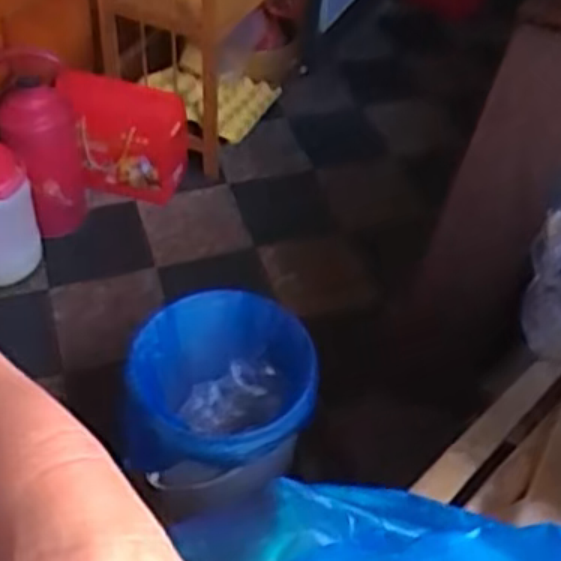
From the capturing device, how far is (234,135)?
7.143ft

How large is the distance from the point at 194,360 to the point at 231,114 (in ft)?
3.074

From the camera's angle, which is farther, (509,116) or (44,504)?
(509,116)

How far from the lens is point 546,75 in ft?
4.372

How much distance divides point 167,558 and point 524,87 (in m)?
1.272

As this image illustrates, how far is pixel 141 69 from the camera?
2.331 meters

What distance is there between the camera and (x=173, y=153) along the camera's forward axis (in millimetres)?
2161

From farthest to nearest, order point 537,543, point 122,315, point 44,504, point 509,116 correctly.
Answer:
point 122,315, point 509,116, point 537,543, point 44,504

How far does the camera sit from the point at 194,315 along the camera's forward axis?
1.436 meters

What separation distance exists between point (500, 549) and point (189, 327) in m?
1.112

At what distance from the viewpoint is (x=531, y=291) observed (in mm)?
1269

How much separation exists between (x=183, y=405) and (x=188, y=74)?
1.101m

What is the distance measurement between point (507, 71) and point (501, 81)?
0.073 feet

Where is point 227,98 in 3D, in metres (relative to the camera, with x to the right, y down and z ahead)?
(-0.143, -0.490, 2.251)

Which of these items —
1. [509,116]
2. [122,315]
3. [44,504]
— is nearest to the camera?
[44,504]

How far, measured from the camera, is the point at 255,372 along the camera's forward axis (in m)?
1.503

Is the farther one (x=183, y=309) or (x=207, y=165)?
(x=207, y=165)

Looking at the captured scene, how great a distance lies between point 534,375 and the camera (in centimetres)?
118.5

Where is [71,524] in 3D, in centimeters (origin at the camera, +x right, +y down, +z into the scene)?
(-5.2, 6.0, 22.3)

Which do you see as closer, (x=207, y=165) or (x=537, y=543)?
(x=537, y=543)

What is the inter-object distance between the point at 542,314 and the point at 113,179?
47.03 inches

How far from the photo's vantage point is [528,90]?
136.3 centimetres

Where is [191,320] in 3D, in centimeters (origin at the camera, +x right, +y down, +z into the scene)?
(-14.8, 6.4, 143.8)
